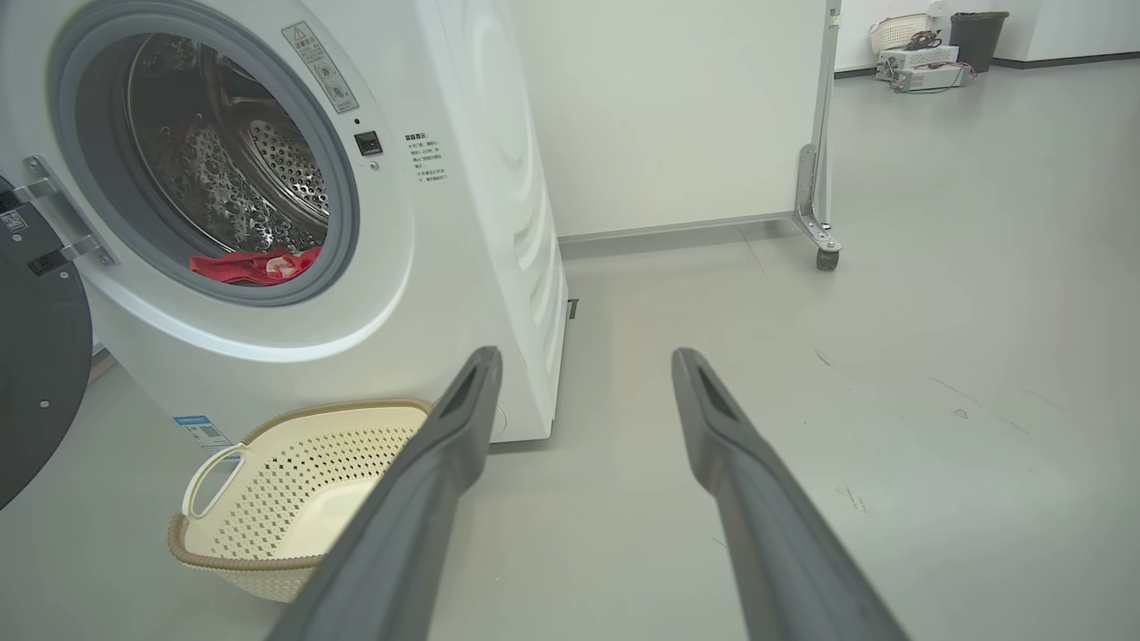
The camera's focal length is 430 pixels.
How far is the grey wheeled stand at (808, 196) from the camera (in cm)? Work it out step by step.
True span ≈ 26.4 cm
Opposite edges: (799, 156), (826, 270)
Span in the image = √((826 − 799)² + (270 − 156)²) = 117 px
Depth = focal length × true span / span in the image = 430 × 26.4 / 117 = 97.0 cm
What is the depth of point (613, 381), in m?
0.770
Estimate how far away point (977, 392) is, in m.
0.600
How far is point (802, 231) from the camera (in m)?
1.085
